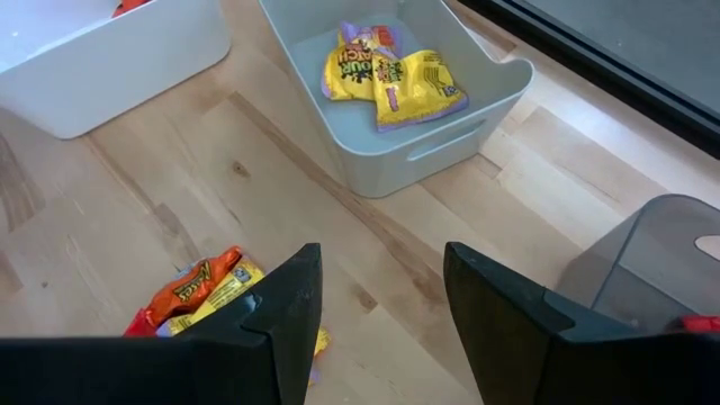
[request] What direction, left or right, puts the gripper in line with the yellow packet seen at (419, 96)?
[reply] right
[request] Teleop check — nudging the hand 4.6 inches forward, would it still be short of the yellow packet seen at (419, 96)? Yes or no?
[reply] yes
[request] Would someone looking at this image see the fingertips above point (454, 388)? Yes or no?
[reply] yes
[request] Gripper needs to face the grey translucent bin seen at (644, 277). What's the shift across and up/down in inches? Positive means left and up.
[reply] (-7.4, -3.3)
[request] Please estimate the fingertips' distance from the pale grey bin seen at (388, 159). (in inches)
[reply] 4.7
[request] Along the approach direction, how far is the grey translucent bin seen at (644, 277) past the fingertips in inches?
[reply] 4.8
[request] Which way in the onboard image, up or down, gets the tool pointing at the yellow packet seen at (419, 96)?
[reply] up
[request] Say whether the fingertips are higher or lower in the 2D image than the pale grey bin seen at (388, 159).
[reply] lower
